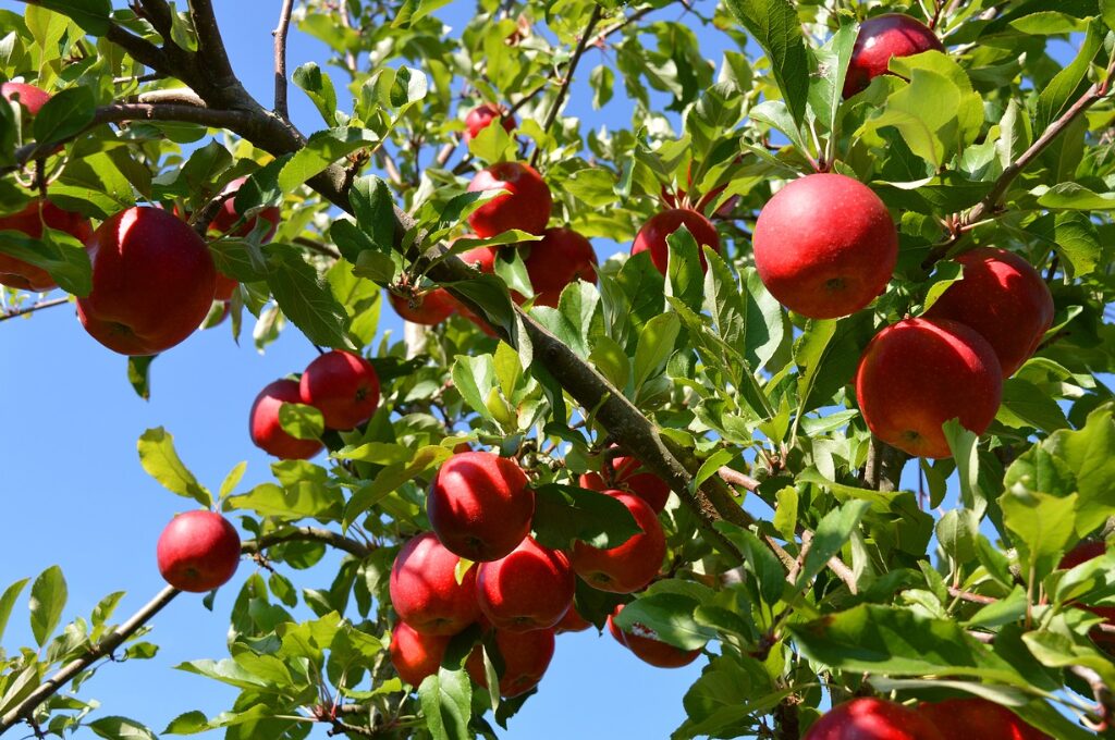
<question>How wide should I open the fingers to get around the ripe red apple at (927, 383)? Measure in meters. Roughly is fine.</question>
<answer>0.08</answer>
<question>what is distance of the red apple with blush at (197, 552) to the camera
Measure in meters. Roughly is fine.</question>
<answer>1.25</answer>
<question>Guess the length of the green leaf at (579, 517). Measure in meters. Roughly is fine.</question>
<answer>0.07</answer>
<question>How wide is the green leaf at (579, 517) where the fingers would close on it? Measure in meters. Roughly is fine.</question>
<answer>0.04</answer>
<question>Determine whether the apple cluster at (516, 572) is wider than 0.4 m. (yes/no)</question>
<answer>No</answer>
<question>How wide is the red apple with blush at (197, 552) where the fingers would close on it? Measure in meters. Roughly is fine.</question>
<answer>0.07</answer>
